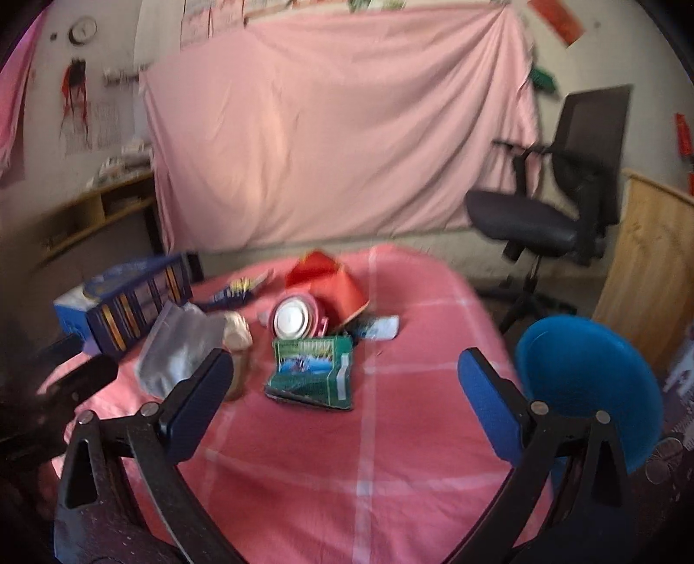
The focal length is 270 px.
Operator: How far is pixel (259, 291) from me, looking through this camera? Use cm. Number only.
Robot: 32.4
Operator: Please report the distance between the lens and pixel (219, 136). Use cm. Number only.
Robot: 102.3
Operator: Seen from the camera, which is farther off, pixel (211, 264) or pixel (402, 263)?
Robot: pixel (211, 264)
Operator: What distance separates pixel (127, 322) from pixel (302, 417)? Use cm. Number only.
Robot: 24.3
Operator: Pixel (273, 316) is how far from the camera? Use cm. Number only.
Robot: 24.1
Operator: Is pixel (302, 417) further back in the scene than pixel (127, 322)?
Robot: no
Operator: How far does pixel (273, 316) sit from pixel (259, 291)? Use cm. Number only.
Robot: 9.5
